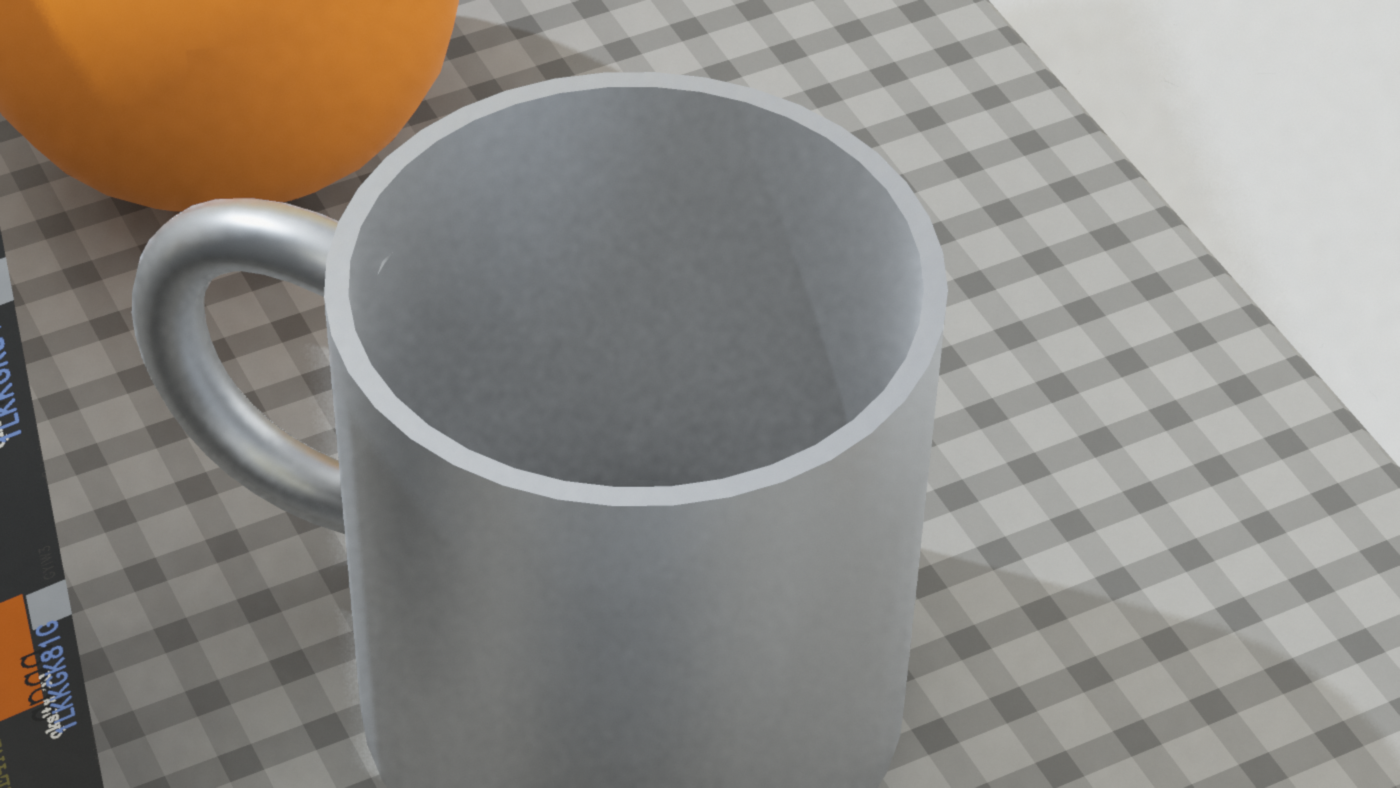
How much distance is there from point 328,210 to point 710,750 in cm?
15.3

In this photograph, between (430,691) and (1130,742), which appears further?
(1130,742)

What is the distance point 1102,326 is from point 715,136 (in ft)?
0.347

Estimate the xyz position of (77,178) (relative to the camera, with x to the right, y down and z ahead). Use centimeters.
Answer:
(-9.9, -3.4, 51.6)

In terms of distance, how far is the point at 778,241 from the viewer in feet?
1.462

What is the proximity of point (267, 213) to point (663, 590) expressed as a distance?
0.079 m

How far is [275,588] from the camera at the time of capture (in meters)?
0.478

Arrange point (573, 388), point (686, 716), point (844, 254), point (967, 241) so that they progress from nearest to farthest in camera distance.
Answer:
point (686, 716) < point (844, 254) < point (573, 388) < point (967, 241)

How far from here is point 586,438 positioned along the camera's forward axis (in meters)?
0.481

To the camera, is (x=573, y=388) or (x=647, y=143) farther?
(x=573, y=388)

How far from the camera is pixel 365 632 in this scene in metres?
0.434

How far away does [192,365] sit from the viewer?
453mm

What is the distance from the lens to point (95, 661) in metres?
0.468

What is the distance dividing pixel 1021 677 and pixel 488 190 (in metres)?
0.106

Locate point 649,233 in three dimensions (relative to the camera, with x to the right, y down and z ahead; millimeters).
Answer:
(-7, -22, 452)

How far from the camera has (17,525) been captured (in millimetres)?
377

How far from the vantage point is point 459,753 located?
426mm
